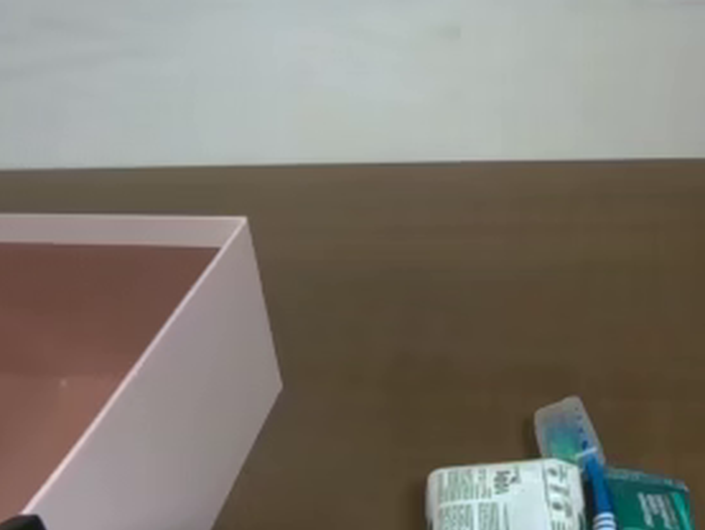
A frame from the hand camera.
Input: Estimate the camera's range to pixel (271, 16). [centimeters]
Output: Approximately 60.8 centimetres
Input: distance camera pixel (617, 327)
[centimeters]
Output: Approximately 42.0 centimetres
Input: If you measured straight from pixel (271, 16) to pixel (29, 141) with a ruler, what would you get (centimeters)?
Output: Approximately 24.1 centimetres
